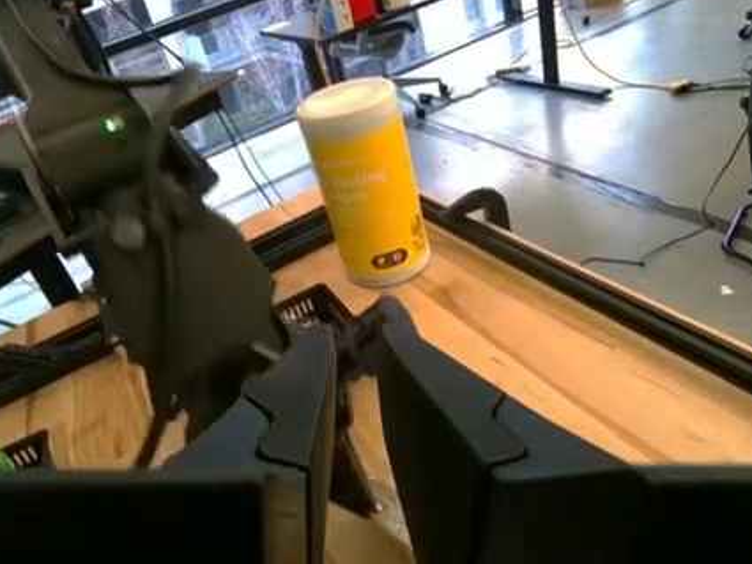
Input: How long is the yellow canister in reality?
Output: 22.5 cm
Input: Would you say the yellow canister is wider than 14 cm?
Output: no
